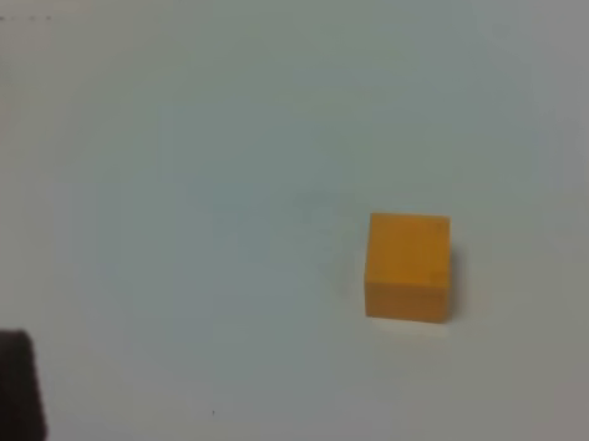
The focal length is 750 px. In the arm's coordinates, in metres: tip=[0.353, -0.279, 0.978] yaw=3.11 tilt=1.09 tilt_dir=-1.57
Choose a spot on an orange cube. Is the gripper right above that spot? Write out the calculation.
Orange cube: at (407, 265)
Spot straight below the gripper: below the picture
Offset right in the picture ≈ 0.037 m
Offset up in the picture ≈ 0.143 m
Picture right, in the arm's axes = (cos(yaw), sin(yaw)) = (cos(3.11), sin(3.11)) = (-1.000, 0.032)
Picture up, in the arm's axes = (-sin(yaw), cos(yaw)) = (-0.032, -1.000)
Move = offset right × picture right + offset up × picture up = 0.037 × (-1.000, 0.032) + 0.143 × (-0.032, -1.000) = (-0.042, -0.142) m
New position = tip + move = (0.353, -0.279) + (-0.042, -0.142) = (0.311, -0.421) m
Distance to move = √((-0.042)² + (-0.142)²) = 0.148 m
Lined up (within 0.02 m)? 0.148 ≥ 0.02, so no
